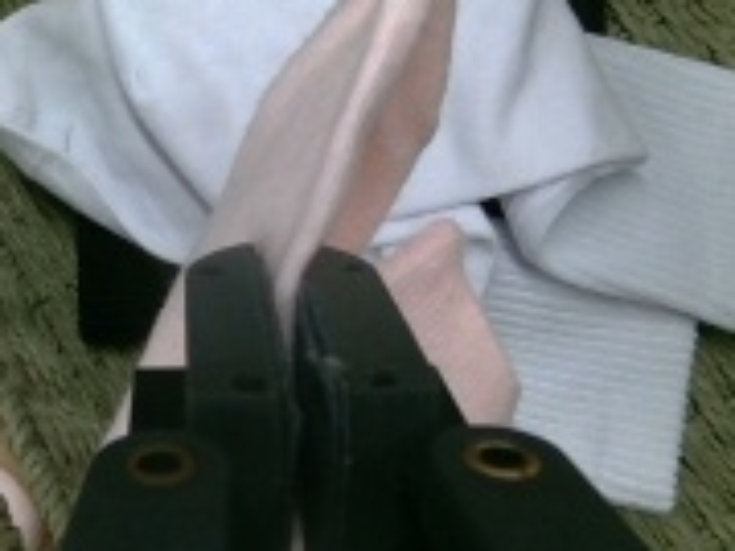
1. How far does the camera sit from the surface at 379,170?
5.4 in
2. Length of the straight line joining the surface at 92,174 and the surface at 129,302?
1.5 in
3. how far away is the surface at 92,174 from the camera in this shot
9.5 in
4. What is the distance between the surface at 379,170 and the surface at 363,347, measured point to point?
2.2 in
5. Estimate the camera's range to the surface at 363,347.
3.4 in
6. Find the real distance, not the image one, between the surface at 162,84 and the surface at 256,219.
4.2 in
